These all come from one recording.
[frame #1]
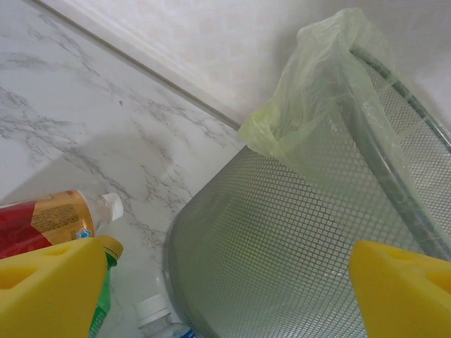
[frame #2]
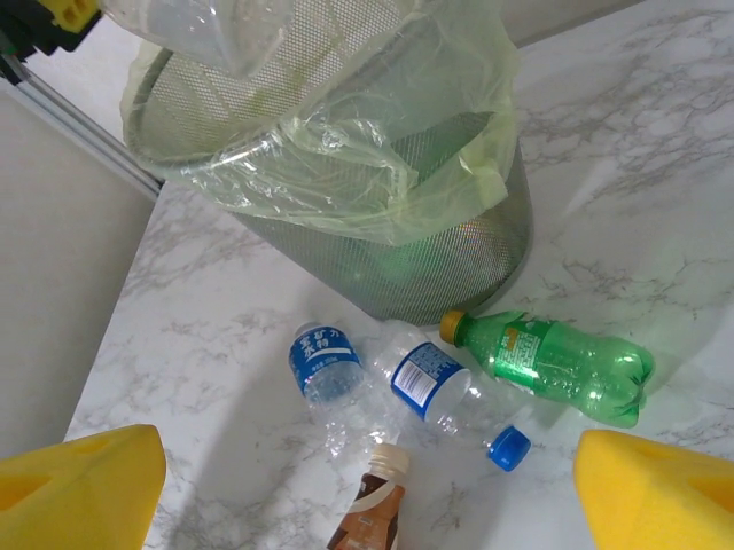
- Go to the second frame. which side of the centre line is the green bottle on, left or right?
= right
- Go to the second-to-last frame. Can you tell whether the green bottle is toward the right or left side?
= left
